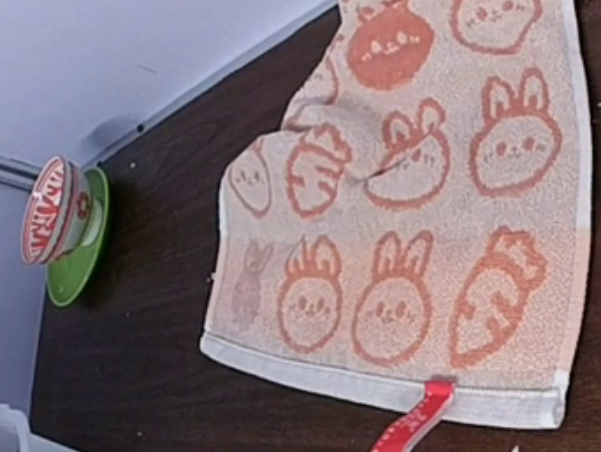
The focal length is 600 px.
<question>How far off is pixel x=296, y=445 from whoever took this picture (mm)? Roughly is fine.</question>
<answer>Around 314 mm.</answer>
<question>Tell me the distance between pixel x=579, y=386 and pixel x=296, y=445. Give it in mm. Roughly is fine.</question>
<answer>Around 163 mm.</answer>
<question>Pixel x=269, y=215 vs pixel x=579, y=386: is the first one nearer the camera? Reply YES or NO.</question>
<answer>NO.</answer>
<question>Estimate the distance between the camera and pixel x=44, y=7. Give it in mm. Roughly is fine.</question>
<answer>Around 450 mm.</answer>
<question>Estimate the real-world distance between pixel x=6, y=391 and pixel x=181, y=430. Give it in mm. Roughly is fine.</question>
<answer>Around 402 mm.</answer>
<question>Pixel x=6, y=391 is further than pixel x=159, y=335 by how much (mm)? Roughly is fine.</question>
<answer>Around 215 mm.</answer>
<question>At what distance from the camera does pixel x=181, y=430 appear (mm)? Roughly is fine.</question>
<answer>Around 395 mm.</answer>
